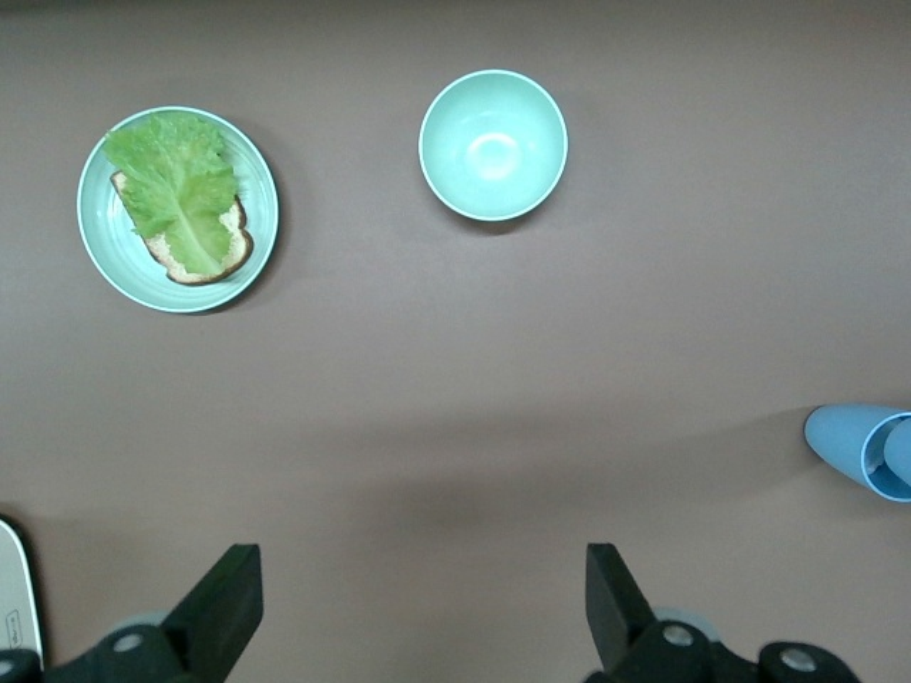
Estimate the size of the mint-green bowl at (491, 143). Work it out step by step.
True size: about 13.3 cm
Edges: (493, 70), (493, 219)
Size in pixels = 219 - 70 = 149 px
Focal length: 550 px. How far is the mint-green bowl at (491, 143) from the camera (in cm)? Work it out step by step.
Depth = focal length * true size / size in pixels = 550 * 13.3 / 149 = 49.1 cm
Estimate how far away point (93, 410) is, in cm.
57.8
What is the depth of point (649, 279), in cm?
55.4
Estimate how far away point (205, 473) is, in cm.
58.1
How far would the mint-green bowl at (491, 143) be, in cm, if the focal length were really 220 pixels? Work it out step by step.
Depth = focal length * true size / size in pixels = 220 * 13.3 / 149 = 19.6 cm
